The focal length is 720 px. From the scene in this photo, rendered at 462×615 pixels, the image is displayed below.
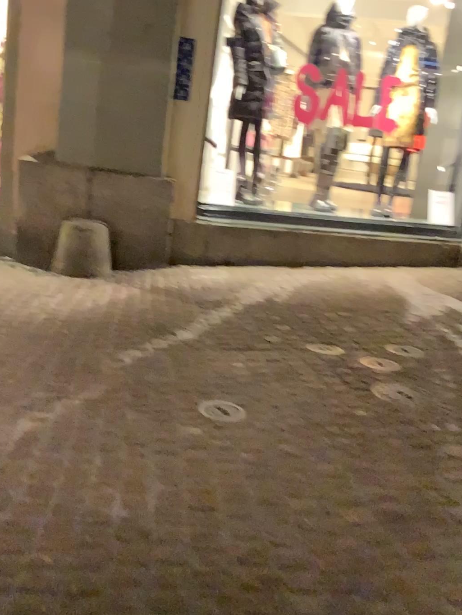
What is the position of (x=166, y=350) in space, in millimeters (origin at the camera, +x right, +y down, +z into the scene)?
(-341, 234, 3824)

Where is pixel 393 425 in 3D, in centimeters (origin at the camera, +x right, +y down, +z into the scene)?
(69, 50, 306)

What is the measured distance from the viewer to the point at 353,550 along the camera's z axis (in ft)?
6.84

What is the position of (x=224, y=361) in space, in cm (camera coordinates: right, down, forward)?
(-3, 28, 373)

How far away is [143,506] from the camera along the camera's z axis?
2.23m

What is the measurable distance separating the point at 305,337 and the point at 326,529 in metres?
2.13

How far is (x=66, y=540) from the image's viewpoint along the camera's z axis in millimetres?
1990

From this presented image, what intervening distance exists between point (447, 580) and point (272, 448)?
0.90 m

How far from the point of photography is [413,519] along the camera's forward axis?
90.2 inches

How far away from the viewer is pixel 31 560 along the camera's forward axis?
187 centimetres

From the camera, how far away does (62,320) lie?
13.9 ft

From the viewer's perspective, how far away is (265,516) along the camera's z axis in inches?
87.8

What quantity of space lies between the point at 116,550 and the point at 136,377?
1.47 meters

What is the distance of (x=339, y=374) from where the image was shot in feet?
12.0

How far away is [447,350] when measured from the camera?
419 centimetres
